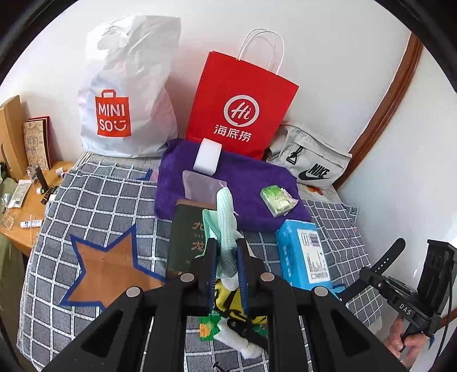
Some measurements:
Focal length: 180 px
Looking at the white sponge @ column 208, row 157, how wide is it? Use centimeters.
5.3 cm

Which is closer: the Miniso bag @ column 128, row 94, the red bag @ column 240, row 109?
the Miniso bag

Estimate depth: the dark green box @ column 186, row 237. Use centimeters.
24.0 cm

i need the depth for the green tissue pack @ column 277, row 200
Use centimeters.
40.7 cm

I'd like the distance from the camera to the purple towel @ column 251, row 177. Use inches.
18.7 in

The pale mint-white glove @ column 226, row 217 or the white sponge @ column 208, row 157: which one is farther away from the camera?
the white sponge

